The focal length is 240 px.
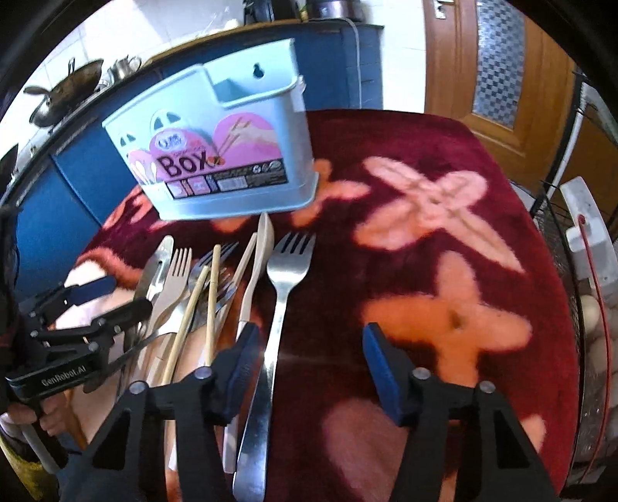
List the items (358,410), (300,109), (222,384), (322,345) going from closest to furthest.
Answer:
(222,384)
(358,410)
(322,345)
(300,109)

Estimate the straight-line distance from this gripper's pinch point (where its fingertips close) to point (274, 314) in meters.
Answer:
0.026

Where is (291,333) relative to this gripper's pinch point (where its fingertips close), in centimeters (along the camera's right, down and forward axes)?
(-1.2, 0.0, 0.1)

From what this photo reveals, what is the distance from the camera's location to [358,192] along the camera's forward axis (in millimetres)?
202

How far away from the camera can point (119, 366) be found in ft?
0.369

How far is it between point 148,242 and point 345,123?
1.003ft

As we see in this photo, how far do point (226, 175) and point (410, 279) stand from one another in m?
0.160

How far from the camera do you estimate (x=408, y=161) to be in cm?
22.4

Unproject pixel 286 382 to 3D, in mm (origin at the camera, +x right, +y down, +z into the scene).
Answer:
(-13, 61, 114)

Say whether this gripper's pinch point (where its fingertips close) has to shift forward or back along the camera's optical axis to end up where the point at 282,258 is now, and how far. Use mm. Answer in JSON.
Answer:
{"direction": "forward", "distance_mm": 23}

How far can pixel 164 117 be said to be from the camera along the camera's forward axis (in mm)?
129

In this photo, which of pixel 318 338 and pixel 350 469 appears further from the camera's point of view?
pixel 318 338

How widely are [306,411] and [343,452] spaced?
2.9cm

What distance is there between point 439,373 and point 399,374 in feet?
0.150

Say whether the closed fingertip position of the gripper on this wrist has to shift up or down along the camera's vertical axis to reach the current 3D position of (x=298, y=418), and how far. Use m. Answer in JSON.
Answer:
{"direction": "down", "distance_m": 0.039}

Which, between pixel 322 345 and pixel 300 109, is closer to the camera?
pixel 322 345

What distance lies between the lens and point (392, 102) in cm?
118.6

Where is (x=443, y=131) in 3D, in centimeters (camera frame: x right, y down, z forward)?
(19.8, -20.3, 26.7)

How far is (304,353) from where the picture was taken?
0.122 meters

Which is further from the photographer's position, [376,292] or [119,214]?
[119,214]

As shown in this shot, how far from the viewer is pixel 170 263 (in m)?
0.179

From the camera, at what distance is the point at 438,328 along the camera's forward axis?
0.115m

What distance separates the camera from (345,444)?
9.0 centimetres

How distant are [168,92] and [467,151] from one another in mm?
328

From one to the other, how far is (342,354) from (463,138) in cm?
33.6

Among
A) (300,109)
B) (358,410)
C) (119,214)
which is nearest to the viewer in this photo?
(358,410)

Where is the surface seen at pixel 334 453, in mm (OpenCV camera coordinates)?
(12, 90, 88)
